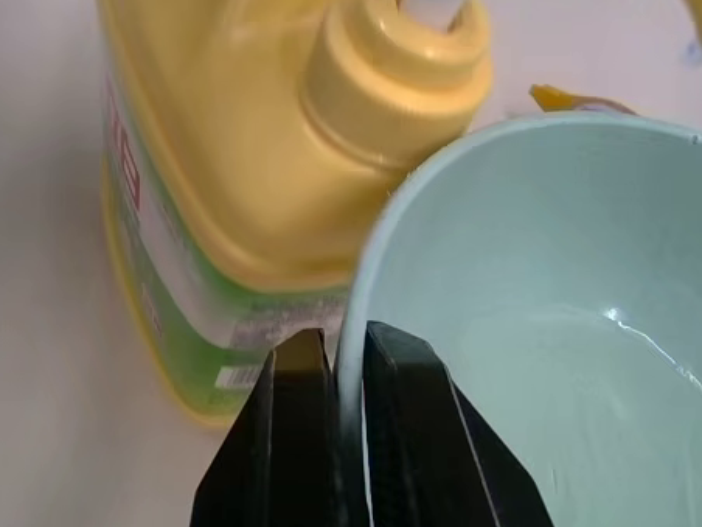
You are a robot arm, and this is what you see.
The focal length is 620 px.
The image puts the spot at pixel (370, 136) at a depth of ten centimetres.
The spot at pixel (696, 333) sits fifteen centimetres from the camera.
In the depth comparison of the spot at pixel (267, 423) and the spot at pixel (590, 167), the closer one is the spot at pixel (267, 423).
